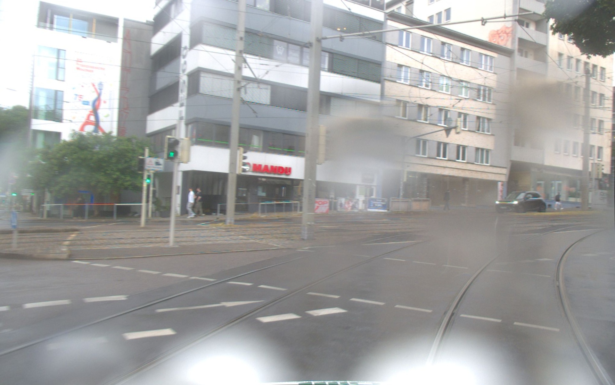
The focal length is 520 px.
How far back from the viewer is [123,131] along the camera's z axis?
1729 inches

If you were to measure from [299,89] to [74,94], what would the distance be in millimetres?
18351

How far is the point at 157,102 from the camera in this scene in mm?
40729

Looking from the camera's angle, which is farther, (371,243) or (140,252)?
(371,243)

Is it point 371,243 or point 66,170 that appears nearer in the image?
point 371,243

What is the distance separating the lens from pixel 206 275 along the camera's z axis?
30.4ft

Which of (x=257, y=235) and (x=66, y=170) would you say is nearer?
(x=257, y=235)

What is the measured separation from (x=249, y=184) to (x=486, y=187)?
23374 mm

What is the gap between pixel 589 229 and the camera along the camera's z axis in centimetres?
2014

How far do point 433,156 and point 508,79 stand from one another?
12.4 meters

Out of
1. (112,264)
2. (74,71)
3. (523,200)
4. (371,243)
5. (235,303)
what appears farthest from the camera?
(74,71)

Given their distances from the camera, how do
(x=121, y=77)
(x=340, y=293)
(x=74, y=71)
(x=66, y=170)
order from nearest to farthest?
(x=340, y=293) < (x=66, y=170) < (x=74, y=71) < (x=121, y=77)

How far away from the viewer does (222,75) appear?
33.9 meters

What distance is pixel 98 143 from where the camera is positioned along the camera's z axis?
125ft

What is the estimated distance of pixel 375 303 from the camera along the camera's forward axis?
7215mm

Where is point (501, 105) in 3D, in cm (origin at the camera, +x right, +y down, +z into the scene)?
(1780, -759, 4883)

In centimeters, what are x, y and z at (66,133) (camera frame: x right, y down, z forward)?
(-1941, -416, 4077)

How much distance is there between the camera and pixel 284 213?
33303mm

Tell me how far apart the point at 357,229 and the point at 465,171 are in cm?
2963

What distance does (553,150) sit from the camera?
171 ft

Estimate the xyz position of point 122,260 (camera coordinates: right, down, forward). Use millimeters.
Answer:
(-4052, 1442, 11013)

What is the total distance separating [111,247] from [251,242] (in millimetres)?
3665

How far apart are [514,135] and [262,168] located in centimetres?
3096
